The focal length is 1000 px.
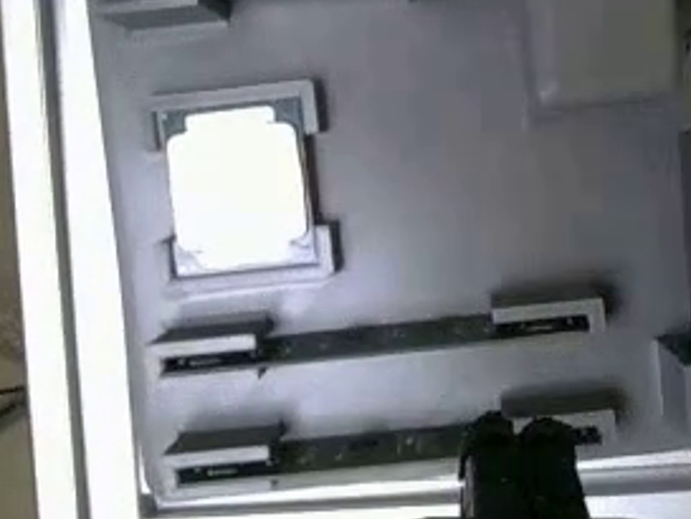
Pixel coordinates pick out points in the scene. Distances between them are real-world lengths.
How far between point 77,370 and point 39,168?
7.2 centimetres

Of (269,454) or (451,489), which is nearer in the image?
(269,454)

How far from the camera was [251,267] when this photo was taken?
1.083 feet

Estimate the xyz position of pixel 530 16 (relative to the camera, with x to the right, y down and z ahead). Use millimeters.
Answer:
(36, -48, 191)

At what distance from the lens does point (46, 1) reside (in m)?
0.347

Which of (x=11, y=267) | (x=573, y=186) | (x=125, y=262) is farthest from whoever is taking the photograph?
(x=11, y=267)

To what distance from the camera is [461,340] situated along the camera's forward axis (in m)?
0.324

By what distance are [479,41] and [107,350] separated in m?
0.166

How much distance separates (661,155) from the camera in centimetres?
31.8

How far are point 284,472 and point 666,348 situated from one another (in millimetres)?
128

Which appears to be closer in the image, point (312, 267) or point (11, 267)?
point (312, 267)

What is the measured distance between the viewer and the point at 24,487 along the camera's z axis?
129.1cm

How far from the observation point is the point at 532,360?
330mm

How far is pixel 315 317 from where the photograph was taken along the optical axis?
1.110 feet

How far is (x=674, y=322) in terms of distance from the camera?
32.4 cm

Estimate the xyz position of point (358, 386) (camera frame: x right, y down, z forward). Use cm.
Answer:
(0.5, 4.2, 33.9)

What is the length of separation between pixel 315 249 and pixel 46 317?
101 mm
